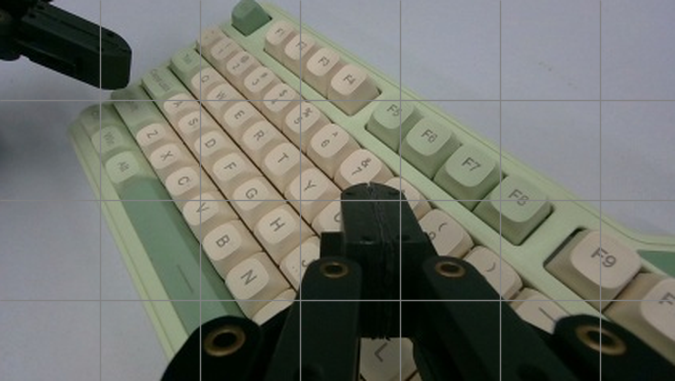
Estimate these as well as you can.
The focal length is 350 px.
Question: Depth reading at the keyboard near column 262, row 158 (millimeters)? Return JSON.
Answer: {"estimate_mm": 151}

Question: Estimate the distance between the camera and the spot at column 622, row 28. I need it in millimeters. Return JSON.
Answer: {"estimate_mm": 201}

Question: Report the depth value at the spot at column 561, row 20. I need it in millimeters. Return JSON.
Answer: {"estimate_mm": 213}

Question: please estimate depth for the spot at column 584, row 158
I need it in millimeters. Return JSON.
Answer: {"estimate_mm": 160}

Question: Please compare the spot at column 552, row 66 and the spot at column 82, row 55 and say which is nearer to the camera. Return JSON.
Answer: {"estimate": "spot at column 82, row 55"}

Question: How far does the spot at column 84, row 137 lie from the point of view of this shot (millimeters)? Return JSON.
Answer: {"estimate_mm": 186}

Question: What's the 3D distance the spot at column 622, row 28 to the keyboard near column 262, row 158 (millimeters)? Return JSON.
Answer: {"estimate_mm": 220}

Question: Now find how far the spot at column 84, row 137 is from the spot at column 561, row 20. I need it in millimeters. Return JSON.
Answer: {"estimate_mm": 286}

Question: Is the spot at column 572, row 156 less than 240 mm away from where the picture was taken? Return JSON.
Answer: {"estimate": true}

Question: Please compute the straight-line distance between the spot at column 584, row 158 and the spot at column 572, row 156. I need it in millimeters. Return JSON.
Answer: {"estimate_mm": 5}

